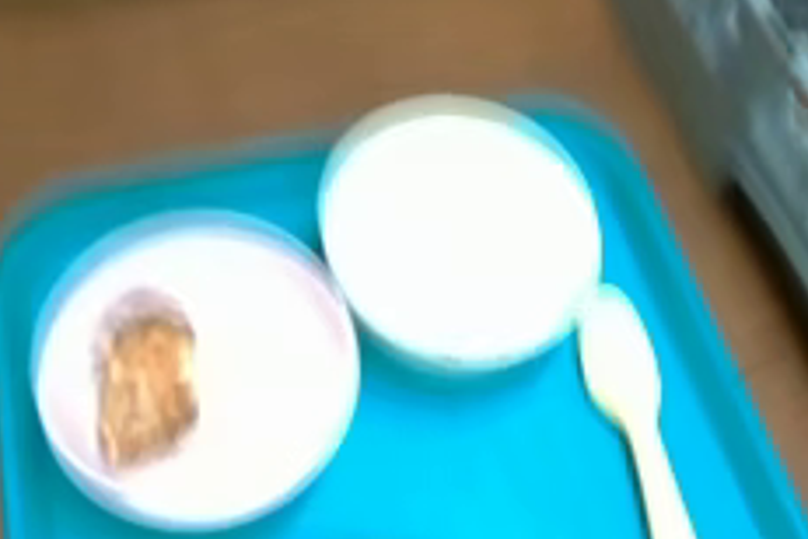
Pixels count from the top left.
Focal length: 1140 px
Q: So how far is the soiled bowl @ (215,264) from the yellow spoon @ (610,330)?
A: approx. 17.4 cm
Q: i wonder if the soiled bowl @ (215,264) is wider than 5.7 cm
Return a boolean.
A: true
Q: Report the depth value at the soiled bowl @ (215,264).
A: approx. 46.9 cm
